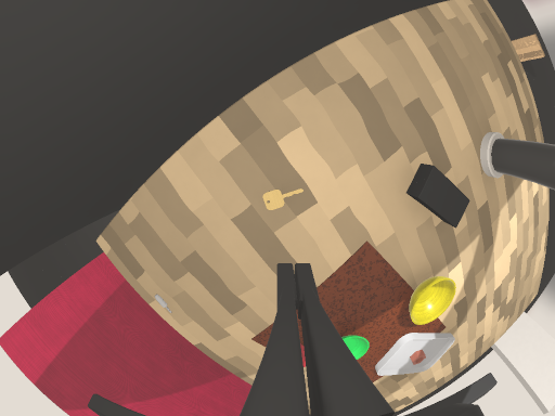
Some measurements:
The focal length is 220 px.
**Question:** Along the viewing direction, how far away is point [211, 256]?
**Answer:** 32.3 cm

**Question:** Could you figure out which of the bowl at pixel [431, 299] and the key at pixel [278, 198] is farther away?
**Answer:** The bowl

**Question:** For my depth test, please say which of the plug at pixel [162, 301] and the box at pixel [438, 194] is the farther object.
**Answer:** The plug

